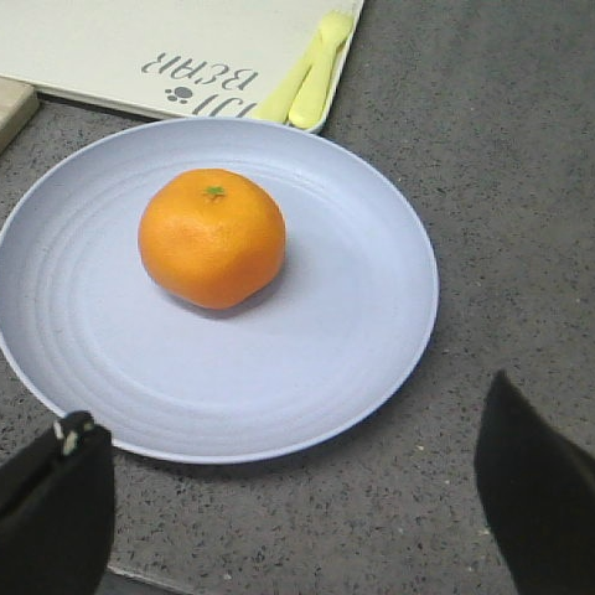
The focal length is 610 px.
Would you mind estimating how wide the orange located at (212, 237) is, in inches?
Looks like 2.9 inches.
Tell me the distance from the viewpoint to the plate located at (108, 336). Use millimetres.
313 millimetres from the camera.
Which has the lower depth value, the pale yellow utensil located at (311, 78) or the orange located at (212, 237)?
the orange
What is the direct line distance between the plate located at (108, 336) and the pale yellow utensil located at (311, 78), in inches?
My estimate is 10.0 inches.
